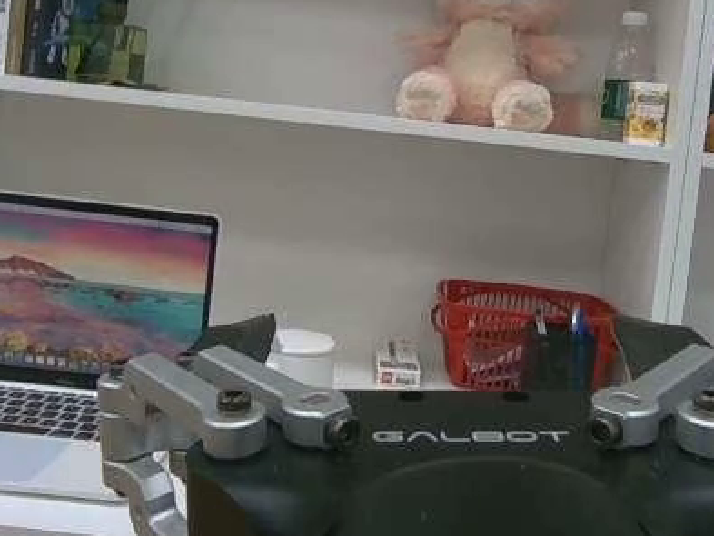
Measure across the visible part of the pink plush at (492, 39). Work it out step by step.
Actual size: about 19.6 cm
Endpoints: (438, 28), (576, 58)
Apparent size = sqrt((576 - 438)^2 + (58 - 28)^2) = 141 px
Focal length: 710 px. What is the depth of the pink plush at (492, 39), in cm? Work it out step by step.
Distance from the camera = focal length * actual size / apparent size = 710 * 19.6 / 141 = 98.7 cm
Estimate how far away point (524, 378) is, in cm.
89.0
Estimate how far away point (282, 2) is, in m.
1.09
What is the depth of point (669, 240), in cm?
85.9
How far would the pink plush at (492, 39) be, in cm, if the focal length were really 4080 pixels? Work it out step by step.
Distance from the camera = focal length * actual size / apparent size = 4080 * 19.6 / 141 = 567.1 cm
